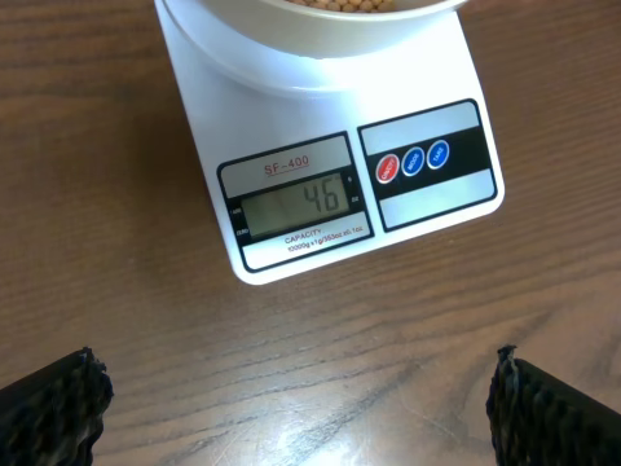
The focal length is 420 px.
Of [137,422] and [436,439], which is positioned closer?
[137,422]

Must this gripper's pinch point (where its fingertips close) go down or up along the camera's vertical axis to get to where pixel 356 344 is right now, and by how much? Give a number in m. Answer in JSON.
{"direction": "down", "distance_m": 0.026}

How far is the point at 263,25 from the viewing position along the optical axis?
14.4cm

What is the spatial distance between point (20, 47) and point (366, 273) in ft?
0.707

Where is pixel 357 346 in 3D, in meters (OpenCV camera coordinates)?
(0.025, 0.060, 0.224)

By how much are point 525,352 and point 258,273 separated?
0.516 ft

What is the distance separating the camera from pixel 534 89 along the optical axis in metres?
0.251

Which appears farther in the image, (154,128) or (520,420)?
(154,128)

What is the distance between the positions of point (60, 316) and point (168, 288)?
0.177 ft

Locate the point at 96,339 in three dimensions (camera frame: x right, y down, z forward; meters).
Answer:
(-0.106, 0.053, 0.205)

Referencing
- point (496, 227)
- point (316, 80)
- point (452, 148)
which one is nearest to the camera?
point (316, 80)

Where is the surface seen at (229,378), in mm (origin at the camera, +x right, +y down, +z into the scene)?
(-41, 74, 213)

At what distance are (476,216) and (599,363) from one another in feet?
0.378

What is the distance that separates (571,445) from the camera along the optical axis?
0.074m

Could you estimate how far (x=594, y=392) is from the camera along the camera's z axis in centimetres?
24.1

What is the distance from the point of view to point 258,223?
204 millimetres

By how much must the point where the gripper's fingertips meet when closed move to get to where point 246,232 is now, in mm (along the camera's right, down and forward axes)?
(-28, -34, 108)

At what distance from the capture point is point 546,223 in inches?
9.66

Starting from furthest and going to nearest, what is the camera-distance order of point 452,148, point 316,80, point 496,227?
point 496,227
point 452,148
point 316,80

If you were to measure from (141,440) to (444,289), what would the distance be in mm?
175

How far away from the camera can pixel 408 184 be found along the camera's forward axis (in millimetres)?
217

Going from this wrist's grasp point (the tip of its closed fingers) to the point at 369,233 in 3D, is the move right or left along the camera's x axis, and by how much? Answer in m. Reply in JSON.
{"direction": "right", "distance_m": 0.033}

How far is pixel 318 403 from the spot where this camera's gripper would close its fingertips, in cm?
13.5

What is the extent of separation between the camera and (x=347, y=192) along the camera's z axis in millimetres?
212

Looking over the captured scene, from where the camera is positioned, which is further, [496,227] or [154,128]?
[496,227]

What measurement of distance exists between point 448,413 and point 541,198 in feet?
0.437

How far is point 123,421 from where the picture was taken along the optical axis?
0.204 m
